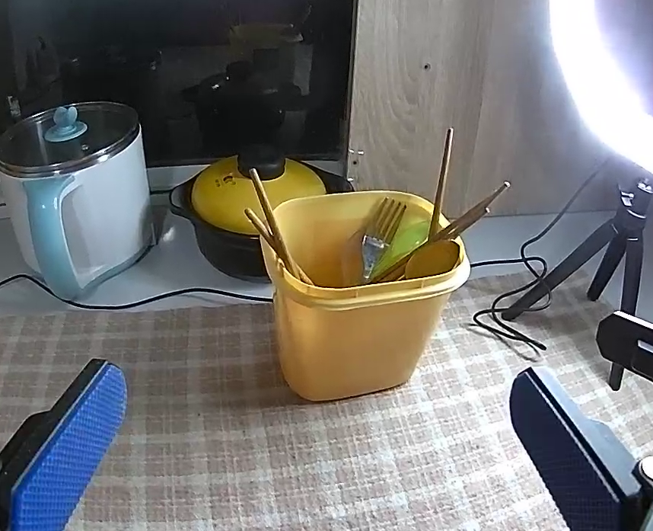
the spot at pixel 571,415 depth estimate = 0.083 meters
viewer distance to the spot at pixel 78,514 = 0.278 meters
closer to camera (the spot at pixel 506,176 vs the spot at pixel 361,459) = the spot at pixel 361,459
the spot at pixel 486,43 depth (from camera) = 0.499 meters
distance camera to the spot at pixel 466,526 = 0.305 meters
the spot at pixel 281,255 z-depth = 0.306 meters
